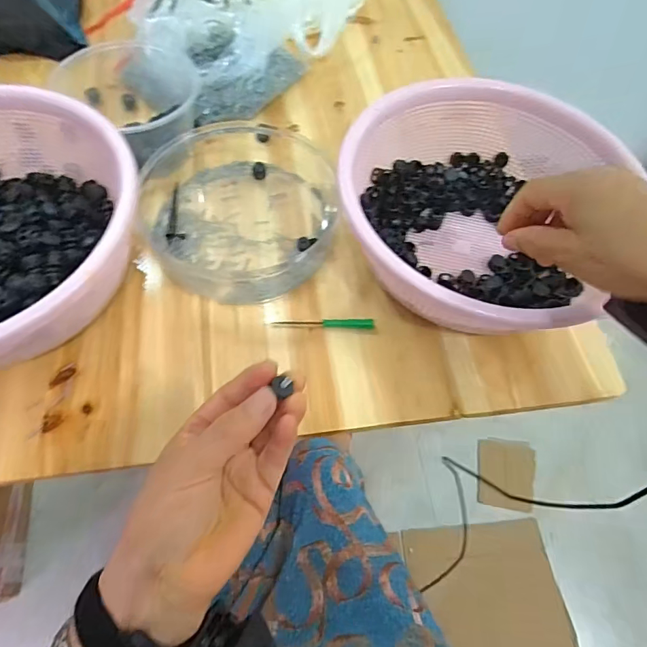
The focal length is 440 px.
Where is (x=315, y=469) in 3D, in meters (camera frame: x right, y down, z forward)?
(-0.012, 0.211, 0.634)

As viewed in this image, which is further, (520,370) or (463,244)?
(463,244)

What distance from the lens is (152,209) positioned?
1.558 feet

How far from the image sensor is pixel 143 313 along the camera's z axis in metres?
0.42

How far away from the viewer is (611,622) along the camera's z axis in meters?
1.11

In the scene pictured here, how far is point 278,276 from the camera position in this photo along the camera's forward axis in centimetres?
44.5

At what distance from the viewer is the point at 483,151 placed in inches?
20.44

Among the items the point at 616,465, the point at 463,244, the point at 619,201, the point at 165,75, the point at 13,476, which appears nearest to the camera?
the point at 619,201

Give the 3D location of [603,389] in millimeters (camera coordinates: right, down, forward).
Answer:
(263, 62, 411)

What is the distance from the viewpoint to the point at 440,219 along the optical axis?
48.0 centimetres

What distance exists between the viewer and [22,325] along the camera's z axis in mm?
306

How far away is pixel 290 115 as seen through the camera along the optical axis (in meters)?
0.56

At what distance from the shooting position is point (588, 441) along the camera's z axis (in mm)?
1179

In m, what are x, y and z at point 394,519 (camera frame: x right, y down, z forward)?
(0.179, 0.495, 1.104)

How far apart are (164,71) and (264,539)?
0.60m

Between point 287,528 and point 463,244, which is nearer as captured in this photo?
point 463,244

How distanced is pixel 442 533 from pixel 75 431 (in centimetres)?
92.0

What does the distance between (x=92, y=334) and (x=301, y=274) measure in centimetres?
20.4

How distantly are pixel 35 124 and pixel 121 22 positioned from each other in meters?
0.23

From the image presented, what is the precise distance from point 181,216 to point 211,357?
168 millimetres

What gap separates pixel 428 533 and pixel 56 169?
103.5cm

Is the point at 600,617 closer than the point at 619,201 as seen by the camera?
No

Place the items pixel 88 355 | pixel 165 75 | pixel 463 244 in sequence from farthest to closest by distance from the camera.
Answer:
pixel 165 75
pixel 463 244
pixel 88 355
